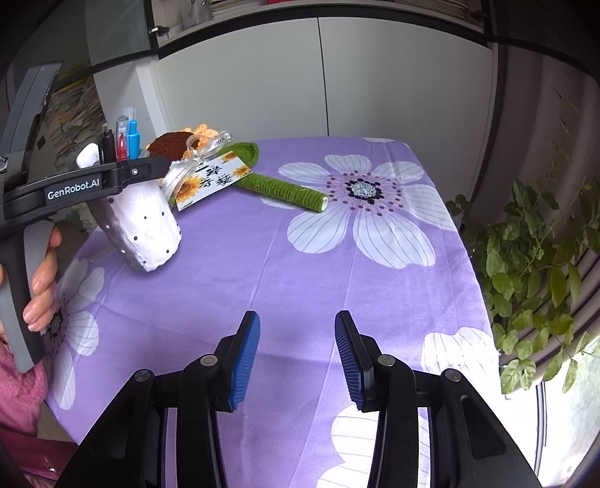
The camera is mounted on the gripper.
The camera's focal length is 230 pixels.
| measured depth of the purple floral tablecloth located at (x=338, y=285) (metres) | 0.191 |
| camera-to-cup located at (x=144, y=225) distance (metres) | 0.175 |
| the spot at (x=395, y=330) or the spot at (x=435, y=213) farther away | spot at (x=435, y=213) |
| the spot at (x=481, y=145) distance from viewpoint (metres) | 0.508 |
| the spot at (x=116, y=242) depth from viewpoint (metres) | 0.171 |
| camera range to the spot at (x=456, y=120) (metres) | 0.481 |
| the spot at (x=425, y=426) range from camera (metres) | 0.104 |
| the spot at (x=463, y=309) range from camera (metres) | 0.156 |
